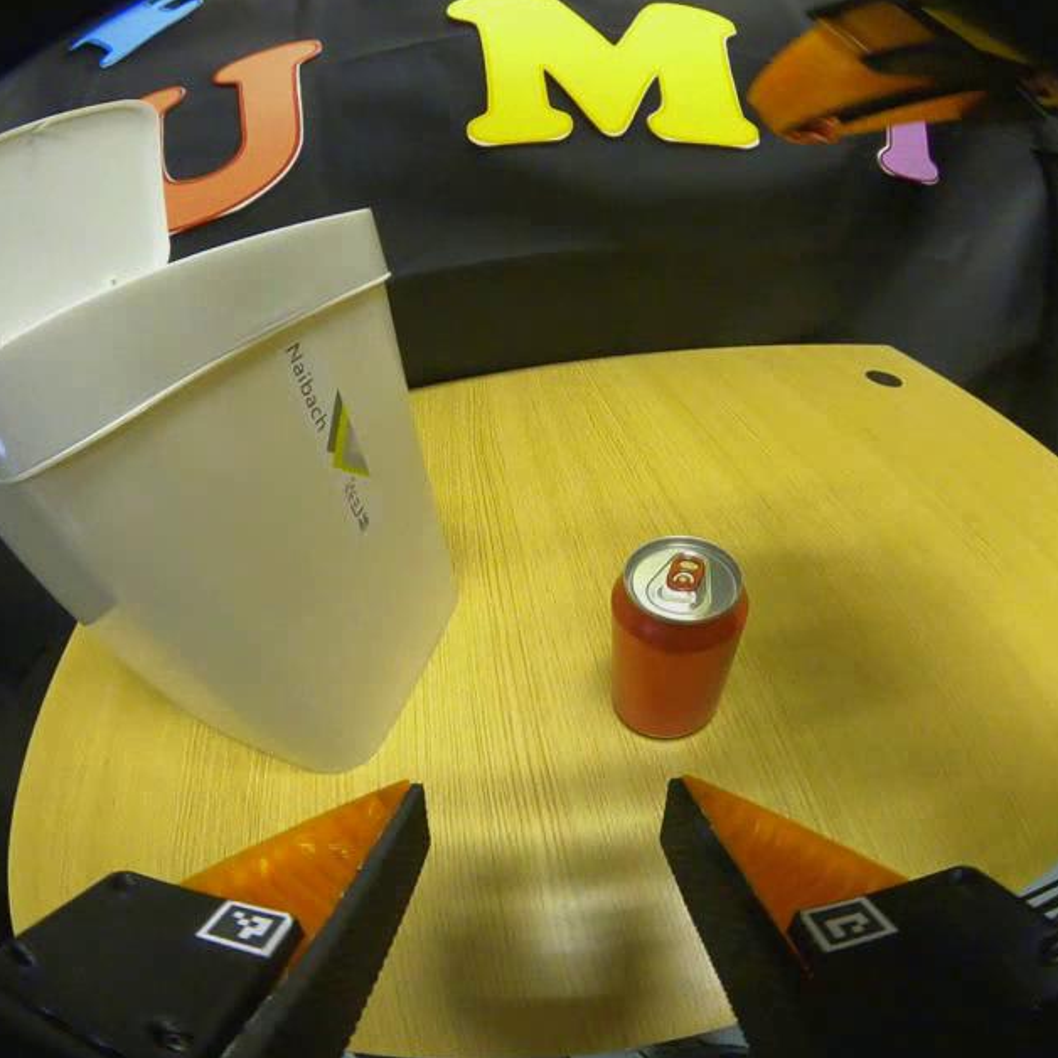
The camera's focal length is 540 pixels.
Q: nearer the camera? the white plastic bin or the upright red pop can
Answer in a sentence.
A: The white plastic bin is nearer the lens.
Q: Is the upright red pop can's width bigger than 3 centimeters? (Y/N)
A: Y
